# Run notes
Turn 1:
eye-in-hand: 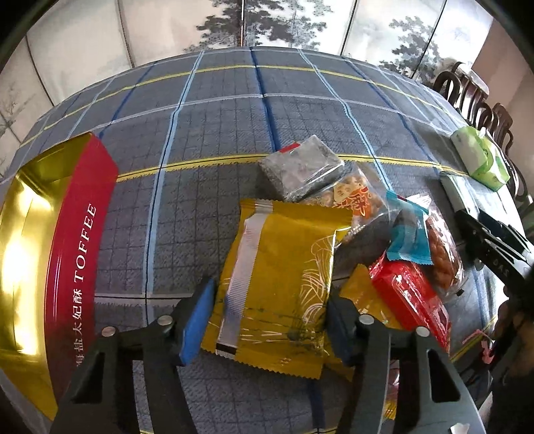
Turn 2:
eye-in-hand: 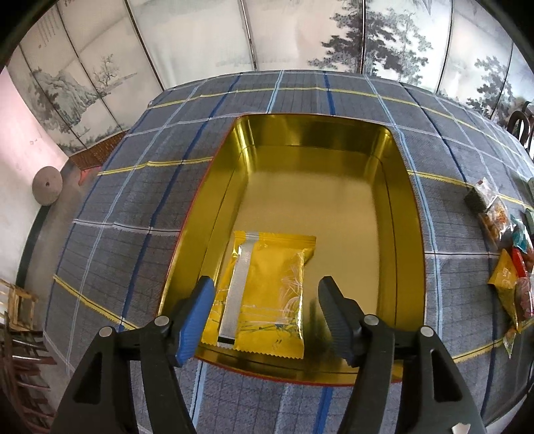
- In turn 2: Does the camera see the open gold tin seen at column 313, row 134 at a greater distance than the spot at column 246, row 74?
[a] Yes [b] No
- [b]
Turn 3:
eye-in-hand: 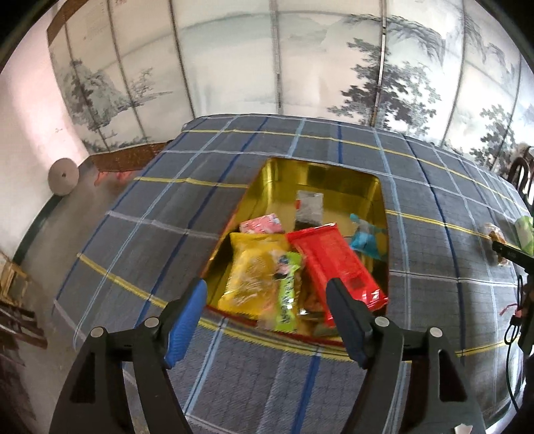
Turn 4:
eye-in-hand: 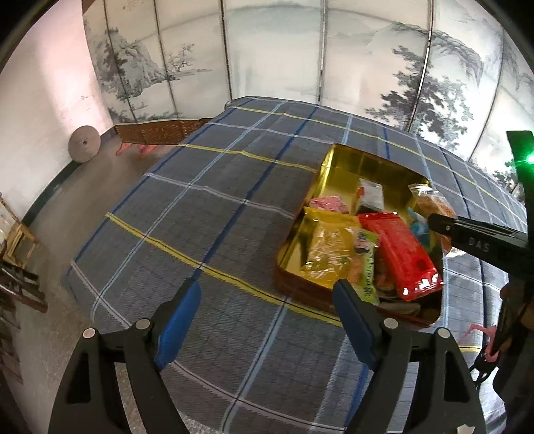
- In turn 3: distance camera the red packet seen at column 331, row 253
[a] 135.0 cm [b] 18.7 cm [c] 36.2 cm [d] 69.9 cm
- [b]
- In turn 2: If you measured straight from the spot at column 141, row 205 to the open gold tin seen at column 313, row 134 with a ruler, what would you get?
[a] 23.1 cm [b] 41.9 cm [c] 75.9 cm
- [a]
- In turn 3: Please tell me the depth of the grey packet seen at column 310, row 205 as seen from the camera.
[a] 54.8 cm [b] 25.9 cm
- [b]
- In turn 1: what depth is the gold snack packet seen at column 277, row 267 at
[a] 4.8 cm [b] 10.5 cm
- [b]
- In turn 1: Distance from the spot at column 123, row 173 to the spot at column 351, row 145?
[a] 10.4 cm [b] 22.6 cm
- [b]
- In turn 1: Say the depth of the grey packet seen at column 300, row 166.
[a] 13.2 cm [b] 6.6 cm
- [a]
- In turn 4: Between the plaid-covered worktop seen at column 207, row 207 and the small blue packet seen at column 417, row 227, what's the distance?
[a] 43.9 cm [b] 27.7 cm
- [b]
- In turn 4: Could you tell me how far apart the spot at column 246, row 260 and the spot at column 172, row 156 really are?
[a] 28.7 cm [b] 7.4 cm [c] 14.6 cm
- [a]
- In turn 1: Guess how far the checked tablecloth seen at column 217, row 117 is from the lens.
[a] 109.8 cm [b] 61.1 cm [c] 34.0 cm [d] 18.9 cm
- [d]
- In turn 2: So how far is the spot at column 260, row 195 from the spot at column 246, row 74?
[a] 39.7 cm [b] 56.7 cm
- [a]
